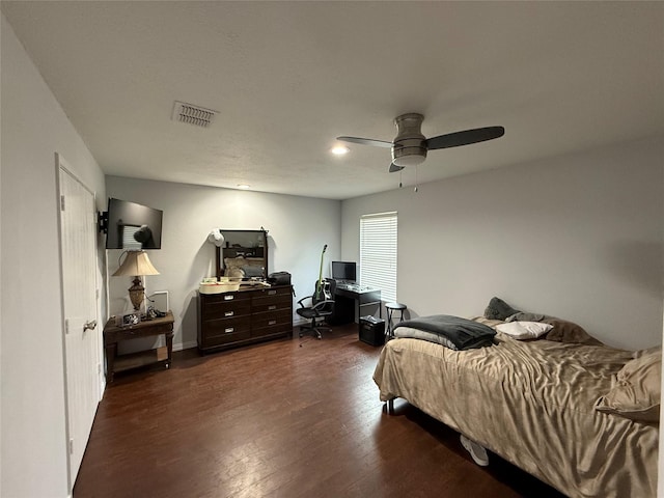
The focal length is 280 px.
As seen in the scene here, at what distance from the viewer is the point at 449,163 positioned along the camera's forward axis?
120 inches

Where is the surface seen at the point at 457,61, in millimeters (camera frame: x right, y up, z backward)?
(599, 897, -1322)

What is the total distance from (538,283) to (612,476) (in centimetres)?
191

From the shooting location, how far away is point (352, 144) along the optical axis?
2.41 m

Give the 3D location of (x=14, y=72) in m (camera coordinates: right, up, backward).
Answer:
(-1.28, 0.71, -1.12)

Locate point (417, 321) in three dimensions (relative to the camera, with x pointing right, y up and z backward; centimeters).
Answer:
(85, -72, -274)

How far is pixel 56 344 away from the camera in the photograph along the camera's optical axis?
1521 mm

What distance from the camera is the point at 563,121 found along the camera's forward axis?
200 centimetres

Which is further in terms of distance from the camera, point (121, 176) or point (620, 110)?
point (121, 176)

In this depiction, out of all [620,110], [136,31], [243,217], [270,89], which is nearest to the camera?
[136,31]

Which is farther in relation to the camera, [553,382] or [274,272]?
[274,272]

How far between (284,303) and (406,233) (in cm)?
227

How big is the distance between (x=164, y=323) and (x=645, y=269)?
4868 mm

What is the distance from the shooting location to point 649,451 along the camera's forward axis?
1392mm

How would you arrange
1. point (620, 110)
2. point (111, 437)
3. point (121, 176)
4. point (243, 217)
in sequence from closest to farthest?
point (620, 110)
point (111, 437)
point (121, 176)
point (243, 217)

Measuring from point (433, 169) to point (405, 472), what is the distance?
2952mm

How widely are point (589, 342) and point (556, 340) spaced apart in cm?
25

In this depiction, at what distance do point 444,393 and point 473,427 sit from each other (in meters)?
0.28

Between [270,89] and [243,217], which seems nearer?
[270,89]

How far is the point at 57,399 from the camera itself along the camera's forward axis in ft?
4.96

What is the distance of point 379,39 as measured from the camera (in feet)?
3.83

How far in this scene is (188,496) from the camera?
67.9 inches

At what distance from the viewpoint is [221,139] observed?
7.49 feet
